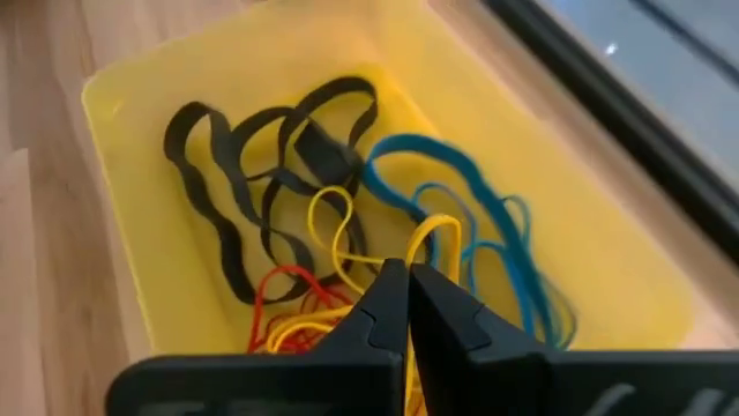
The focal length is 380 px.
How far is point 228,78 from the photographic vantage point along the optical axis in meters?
0.26

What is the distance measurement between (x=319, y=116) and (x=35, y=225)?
7.66 inches

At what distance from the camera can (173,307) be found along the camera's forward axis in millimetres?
210

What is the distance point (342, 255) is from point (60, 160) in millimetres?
217

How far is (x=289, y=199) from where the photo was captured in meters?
0.23

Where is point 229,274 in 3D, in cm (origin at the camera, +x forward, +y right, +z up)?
(21.6, -8.6, -3.6)

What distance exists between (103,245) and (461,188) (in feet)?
0.73

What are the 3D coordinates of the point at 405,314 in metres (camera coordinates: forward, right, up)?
(0.072, 0.005, -0.020)

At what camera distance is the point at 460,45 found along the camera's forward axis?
10.37 inches

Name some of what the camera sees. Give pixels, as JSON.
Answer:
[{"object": "yellow rubber band", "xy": [336, 232]}]

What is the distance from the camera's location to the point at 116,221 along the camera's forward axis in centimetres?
23.5

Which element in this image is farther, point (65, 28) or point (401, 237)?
point (65, 28)

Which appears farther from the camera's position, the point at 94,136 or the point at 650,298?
the point at 94,136

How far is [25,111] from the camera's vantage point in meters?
0.28

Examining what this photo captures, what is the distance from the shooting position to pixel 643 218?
21.8 cm

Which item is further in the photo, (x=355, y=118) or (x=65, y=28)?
(x=65, y=28)

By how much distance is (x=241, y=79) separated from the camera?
26.1cm

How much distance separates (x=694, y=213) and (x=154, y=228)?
0.32 meters
